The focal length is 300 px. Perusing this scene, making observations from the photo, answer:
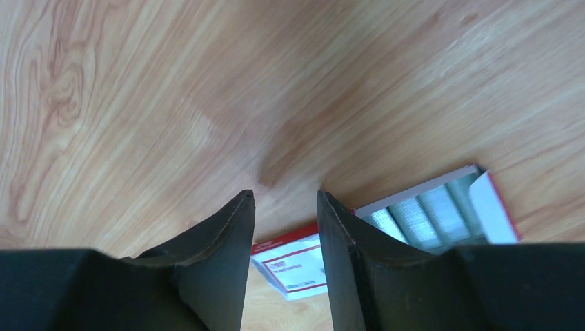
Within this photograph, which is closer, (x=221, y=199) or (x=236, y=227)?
(x=236, y=227)

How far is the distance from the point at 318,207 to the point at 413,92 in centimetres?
7.0

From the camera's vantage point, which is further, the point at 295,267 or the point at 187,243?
the point at 295,267

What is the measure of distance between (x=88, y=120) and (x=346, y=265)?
0.545 ft

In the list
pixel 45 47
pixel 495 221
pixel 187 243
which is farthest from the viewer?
pixel 45 47

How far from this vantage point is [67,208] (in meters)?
0.213

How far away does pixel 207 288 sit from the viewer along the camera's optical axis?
0.064 meters

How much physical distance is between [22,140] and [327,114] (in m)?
0.201

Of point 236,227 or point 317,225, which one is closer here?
point 236,227

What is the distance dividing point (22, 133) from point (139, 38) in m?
0.121

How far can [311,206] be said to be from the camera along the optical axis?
0.155m

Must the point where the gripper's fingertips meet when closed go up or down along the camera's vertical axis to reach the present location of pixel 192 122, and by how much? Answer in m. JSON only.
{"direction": "up", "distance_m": 0.039}

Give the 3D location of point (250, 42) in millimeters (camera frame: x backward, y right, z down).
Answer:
(-124, -17, -51)

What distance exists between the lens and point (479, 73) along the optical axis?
0.351 ft

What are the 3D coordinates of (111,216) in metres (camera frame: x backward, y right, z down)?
(-0.204, -0.124, 0.037)

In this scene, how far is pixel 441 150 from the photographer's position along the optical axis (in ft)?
0.405

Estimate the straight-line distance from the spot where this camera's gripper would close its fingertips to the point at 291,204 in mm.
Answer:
12

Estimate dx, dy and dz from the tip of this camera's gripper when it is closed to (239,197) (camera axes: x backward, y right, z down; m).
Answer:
(0.017, -0.016, -0.003)

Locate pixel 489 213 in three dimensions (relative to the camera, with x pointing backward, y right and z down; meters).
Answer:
(-0.127, 0.086, 0.021)

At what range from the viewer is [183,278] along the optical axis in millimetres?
50

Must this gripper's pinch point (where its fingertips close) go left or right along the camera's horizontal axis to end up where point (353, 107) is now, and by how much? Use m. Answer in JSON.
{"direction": "right", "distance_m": 0.033}

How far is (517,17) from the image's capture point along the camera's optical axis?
0.318ft

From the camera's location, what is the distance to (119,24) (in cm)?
13.6

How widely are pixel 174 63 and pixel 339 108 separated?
0.260ft

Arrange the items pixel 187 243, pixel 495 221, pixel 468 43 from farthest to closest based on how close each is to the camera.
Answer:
1. pixel 495 221
2. pixel 468 43
3. pixel 187 243

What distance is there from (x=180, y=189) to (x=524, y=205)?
17.2 centimetres

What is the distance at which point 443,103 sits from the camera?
0.377 feet
